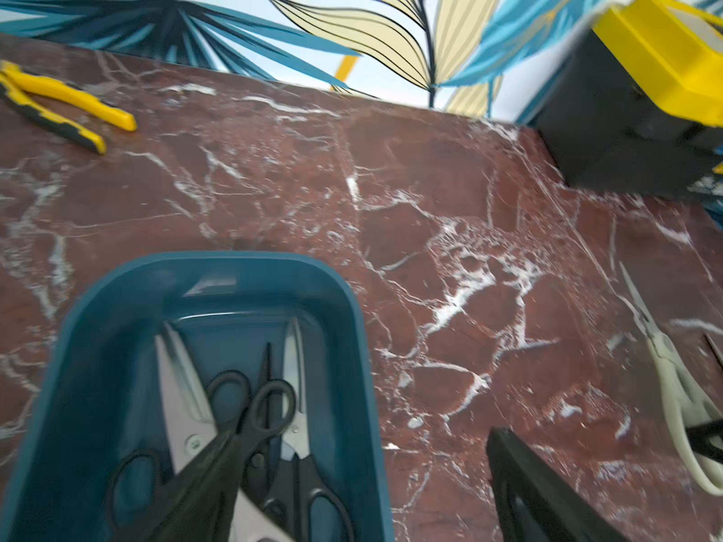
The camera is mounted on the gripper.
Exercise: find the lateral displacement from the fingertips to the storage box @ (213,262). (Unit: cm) Left 10.0 centimeters.
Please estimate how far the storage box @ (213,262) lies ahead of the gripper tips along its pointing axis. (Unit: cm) ~11.9 centimeters.
